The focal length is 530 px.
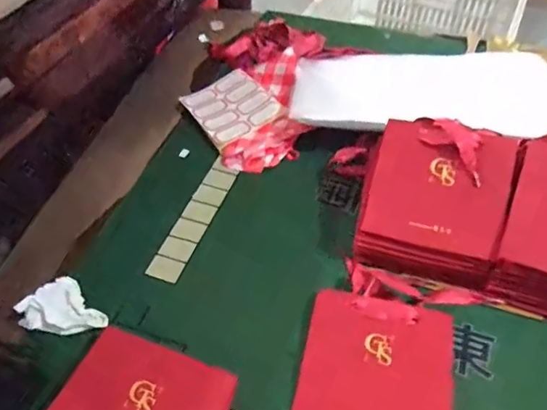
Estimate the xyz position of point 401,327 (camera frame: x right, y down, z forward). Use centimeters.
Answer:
(12.8, 12.3, 53.0)

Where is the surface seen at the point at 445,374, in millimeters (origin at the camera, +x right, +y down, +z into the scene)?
(162, 160, 501)

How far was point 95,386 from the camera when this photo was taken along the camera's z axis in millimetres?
458

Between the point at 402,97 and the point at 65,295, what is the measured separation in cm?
50.7

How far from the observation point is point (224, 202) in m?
0.658

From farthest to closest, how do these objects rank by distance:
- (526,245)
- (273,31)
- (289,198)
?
(273,31), (289,198), (526,245)

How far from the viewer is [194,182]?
2.263ft

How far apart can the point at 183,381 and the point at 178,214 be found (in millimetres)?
244

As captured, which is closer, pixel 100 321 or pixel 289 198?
pixel 100 321

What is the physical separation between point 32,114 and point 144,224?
0.175 metres

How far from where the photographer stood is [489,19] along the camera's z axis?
4.613 feet

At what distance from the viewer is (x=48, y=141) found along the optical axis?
580 millimetres

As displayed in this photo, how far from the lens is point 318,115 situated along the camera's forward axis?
0.682 metres

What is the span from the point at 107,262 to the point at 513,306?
440 mm

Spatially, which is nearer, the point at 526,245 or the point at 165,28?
the point at 526,245

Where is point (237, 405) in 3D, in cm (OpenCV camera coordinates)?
(-3.4, 18.9, 49.4)

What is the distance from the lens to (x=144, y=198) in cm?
66.1

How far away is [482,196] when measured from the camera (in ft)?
1.832

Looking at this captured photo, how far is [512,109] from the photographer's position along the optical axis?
74.3 cm

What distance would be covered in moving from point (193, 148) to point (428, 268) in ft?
1.146

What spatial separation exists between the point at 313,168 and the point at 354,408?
13.04 inches

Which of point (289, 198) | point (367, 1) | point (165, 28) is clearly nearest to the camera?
point (289, 198)

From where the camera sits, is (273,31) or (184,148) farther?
(273,31)
